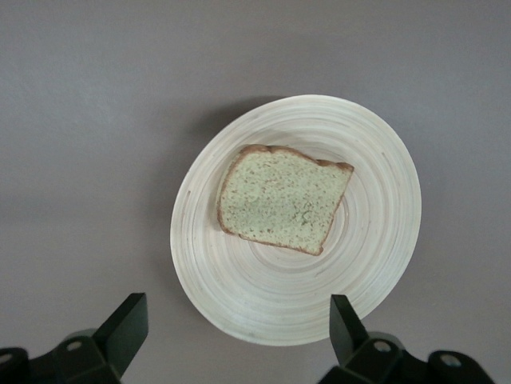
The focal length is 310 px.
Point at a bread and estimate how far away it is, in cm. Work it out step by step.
Location: (281, 195)
Edges: (268, 244), (294, 149)
Apparent size = sqrt((294 - 268)^2 + (244 - 149)^2) = 98 px
Physical size ≈ 11.2 cm
Depth = focal length * physical size / apparent size = 310 * 11.2 / 98 = 35.4 cm
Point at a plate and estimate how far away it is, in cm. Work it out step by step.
Location: (265, 294)
Edges: (180, 283), (409, 157)
Apparent size = sqrt((409 - 180)^2 + (283 - 157)^2) = 261 px
Physical size ≈ 29.7 cm
Depth = focal length * physical size / apparent size = 310 * 29.7 / 261 = 35.3 cm
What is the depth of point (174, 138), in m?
0.333
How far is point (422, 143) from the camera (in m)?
0.409
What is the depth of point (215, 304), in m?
0.360
